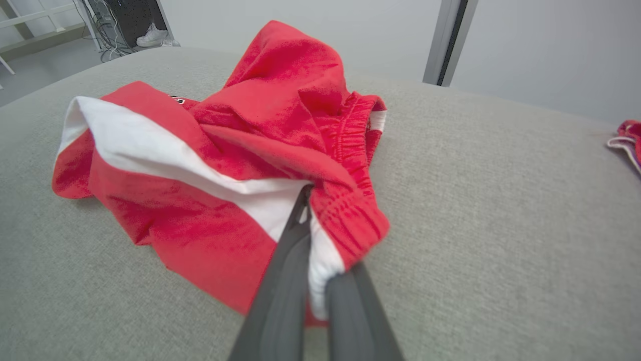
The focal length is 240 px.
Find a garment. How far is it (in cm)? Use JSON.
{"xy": [197, 168], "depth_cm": 11.3}
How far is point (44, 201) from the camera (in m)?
0.195
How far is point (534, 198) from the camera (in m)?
0.170
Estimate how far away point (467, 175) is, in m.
0.188
